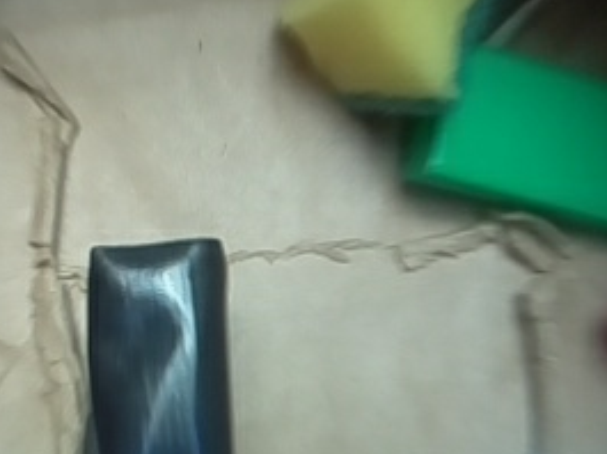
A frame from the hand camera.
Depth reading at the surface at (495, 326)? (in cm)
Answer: around 17.7 centimeters
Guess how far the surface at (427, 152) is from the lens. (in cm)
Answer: around 16.4 centimeters
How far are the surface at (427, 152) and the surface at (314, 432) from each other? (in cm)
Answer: around 6.4 centimeters
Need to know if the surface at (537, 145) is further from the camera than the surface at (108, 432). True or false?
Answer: true
